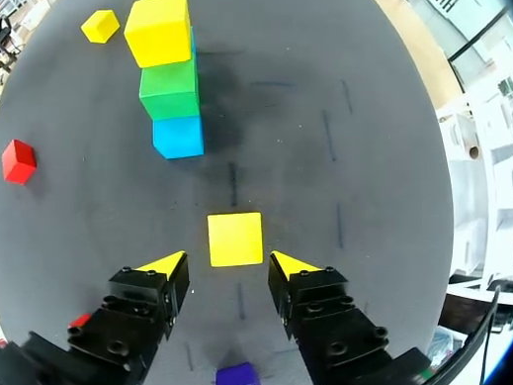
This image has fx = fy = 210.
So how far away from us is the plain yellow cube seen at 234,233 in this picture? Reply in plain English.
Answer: Measured from the camera, the plain yellow cube seen at 234,233 is 11.4 cm away.
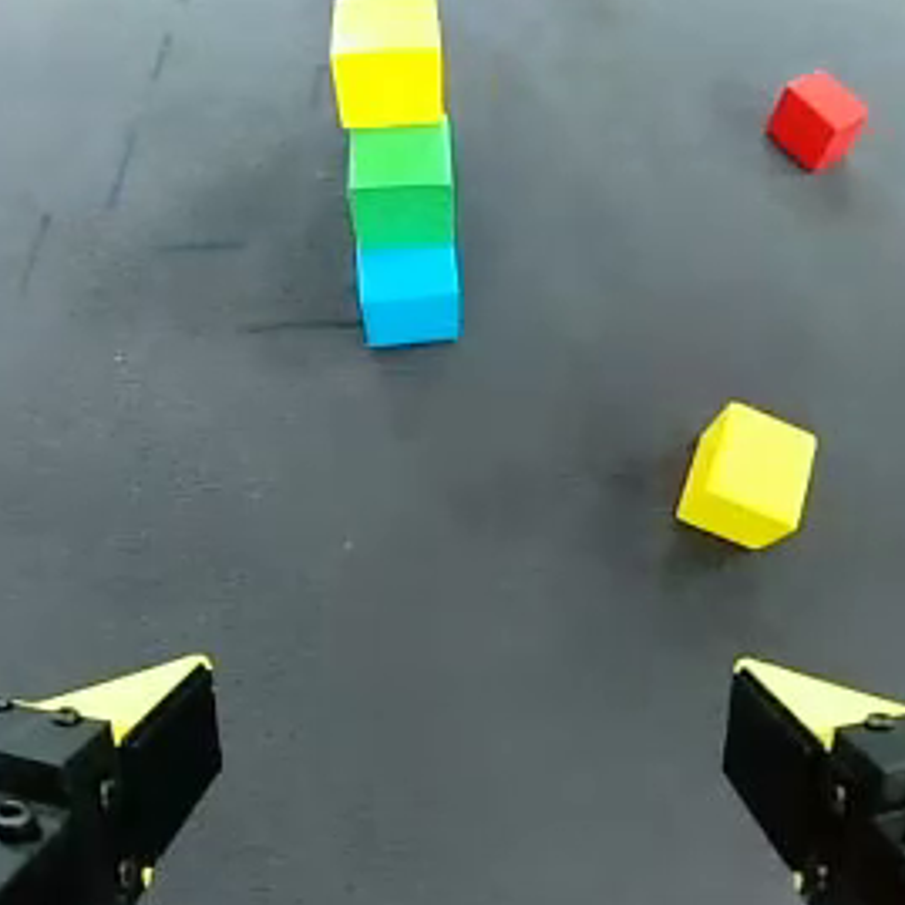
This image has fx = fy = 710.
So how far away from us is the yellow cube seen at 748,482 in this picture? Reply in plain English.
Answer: Measured from the camera, the yellow cube seen at 748,482 is 19.2 cm away.
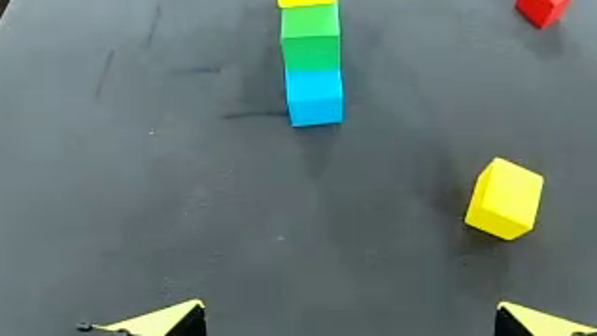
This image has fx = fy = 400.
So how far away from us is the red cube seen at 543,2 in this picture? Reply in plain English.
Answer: Measured from the camera, the red cube seen at 543,2 is 25.8 cm away.
